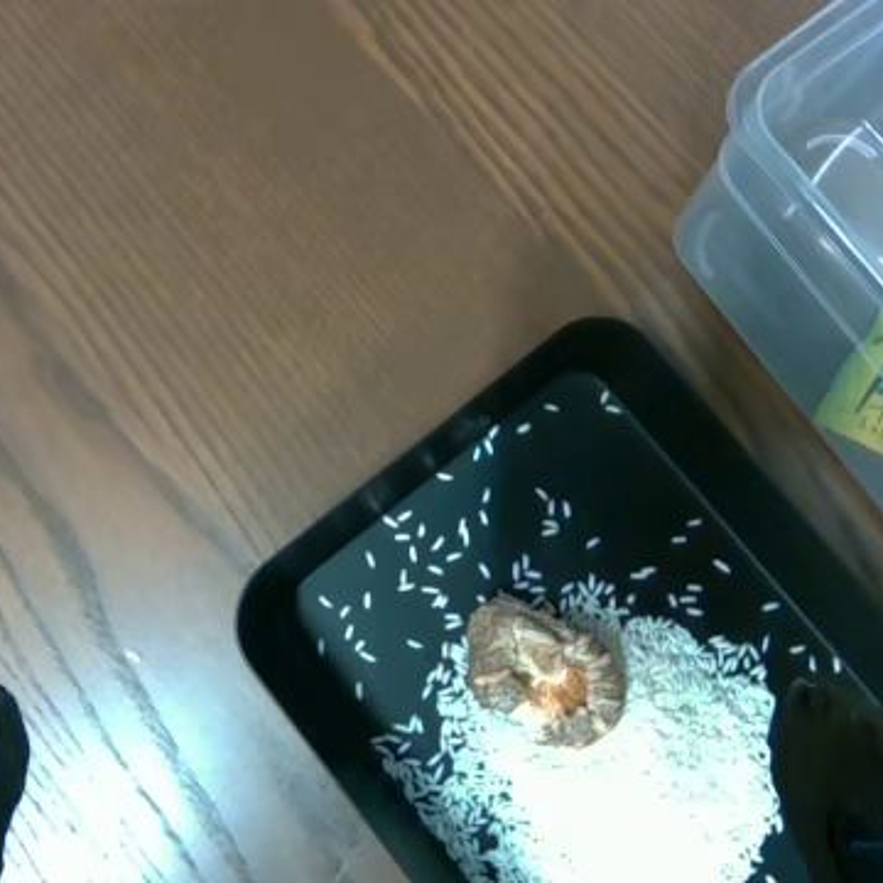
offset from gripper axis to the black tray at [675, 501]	right 113 mm, then down 93 mm
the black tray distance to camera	326 mm
